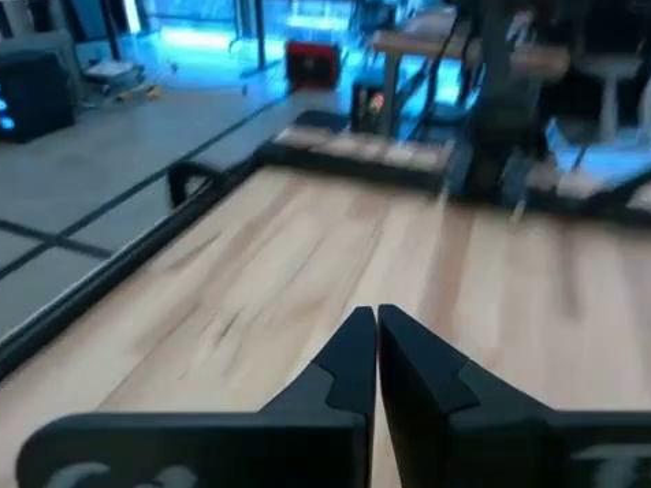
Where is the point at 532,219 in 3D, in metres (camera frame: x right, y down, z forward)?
(0.303, -0.036, 0.639)

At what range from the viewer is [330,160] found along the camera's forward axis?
2.496ft

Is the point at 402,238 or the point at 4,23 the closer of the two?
the point at 402,238

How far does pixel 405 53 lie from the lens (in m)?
1.845

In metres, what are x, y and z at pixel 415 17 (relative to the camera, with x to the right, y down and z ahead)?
(0.433, -1.095, 2.127)

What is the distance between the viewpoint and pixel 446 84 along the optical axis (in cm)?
303.2

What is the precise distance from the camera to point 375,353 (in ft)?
0.258

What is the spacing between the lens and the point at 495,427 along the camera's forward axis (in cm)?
4.5

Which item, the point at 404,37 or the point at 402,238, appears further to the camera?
the point at 404,37

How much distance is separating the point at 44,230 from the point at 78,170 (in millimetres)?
741

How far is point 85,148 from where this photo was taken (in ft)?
10.365

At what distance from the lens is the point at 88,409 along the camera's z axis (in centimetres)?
36.7

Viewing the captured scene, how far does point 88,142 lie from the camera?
3235 mm

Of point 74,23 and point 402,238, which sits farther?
point 74,23

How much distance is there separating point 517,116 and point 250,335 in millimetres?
452

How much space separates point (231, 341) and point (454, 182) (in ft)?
1.402

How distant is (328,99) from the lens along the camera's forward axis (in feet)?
13.453

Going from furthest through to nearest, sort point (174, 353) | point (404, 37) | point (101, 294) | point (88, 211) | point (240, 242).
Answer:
point (88, 211)
point (404, 37)
point (240, 242)
point (101, 294)
point (174, 353)

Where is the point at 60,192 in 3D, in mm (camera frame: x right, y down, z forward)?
(-1542, -303, 2597)

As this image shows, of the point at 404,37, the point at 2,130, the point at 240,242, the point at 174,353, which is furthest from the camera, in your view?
the point at 2,130

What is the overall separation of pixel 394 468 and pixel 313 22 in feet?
15.313

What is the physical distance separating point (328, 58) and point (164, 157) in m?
1.829

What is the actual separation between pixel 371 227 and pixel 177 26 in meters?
5.438
